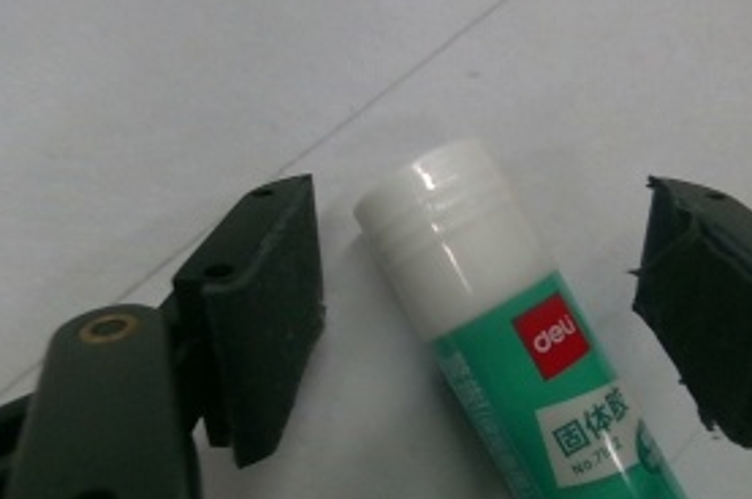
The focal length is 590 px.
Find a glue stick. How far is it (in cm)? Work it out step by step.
Location: (533, 386)
Endpoints: (478, 433), (607, 359)
Apparent size = √((607 − 478)² + (433 − 359)²) = 149 px
True size ≈ 2.4 cm
Distance = focal length × true size / apparent size = 590 × 2.4 / 149 = 9.5 cm
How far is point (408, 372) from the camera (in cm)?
10.9
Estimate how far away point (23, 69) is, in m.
0.104
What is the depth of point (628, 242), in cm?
12.0
